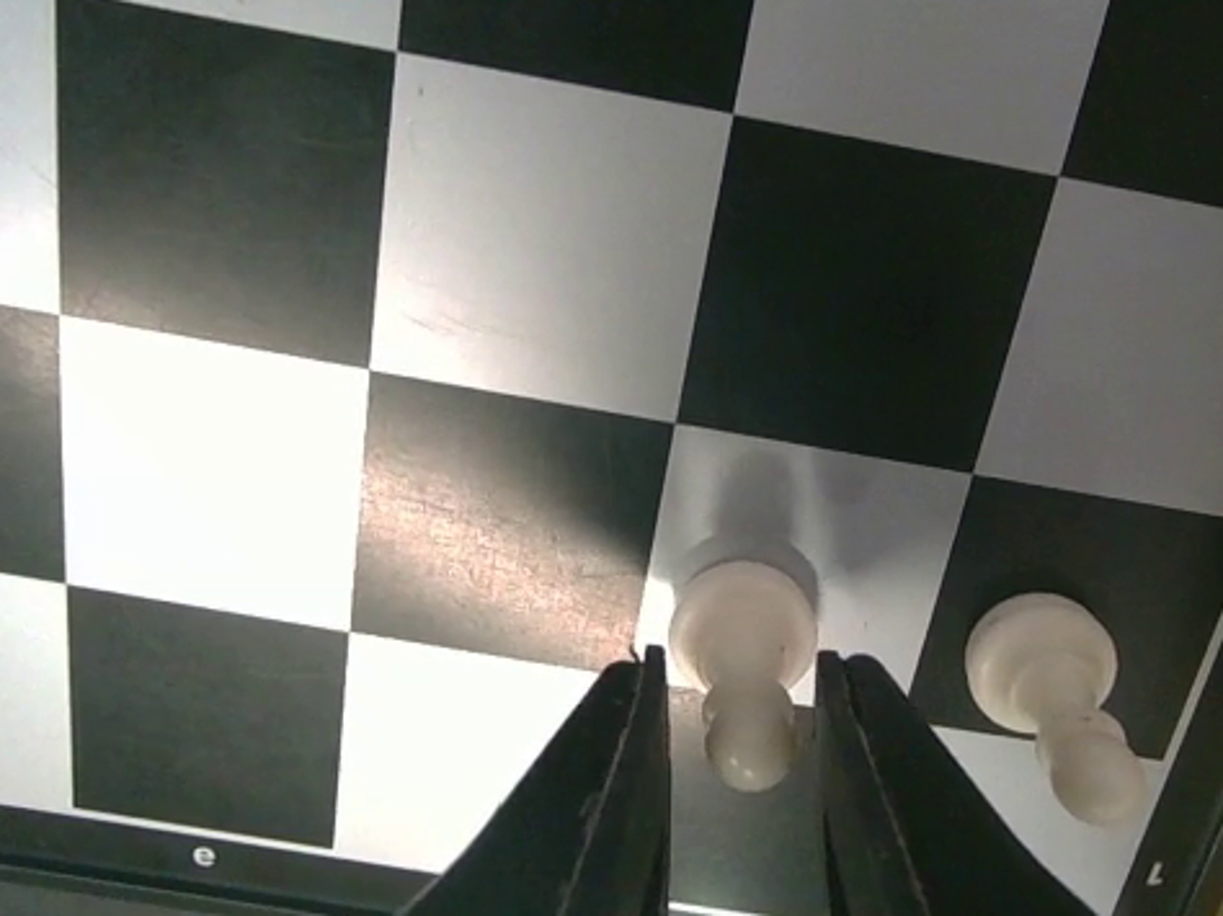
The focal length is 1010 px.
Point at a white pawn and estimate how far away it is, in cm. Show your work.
Position in the image: (1041, 656)
Edges: (991, 610), (1146, 789)
Size in the image = √((1146 − 991)² + (789 − 610)²) = 237 px
Physical size ≈ 2.3 cm
Distance from the camera = focal length × physical size ÷ size in the image = 1010 × 2.3 ÷ 237 = 9.8 cm
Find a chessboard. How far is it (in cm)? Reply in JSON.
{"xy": [496, 179], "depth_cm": 9.5}
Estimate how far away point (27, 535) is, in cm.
10.8
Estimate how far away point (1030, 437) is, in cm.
10.4
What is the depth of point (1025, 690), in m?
0.10
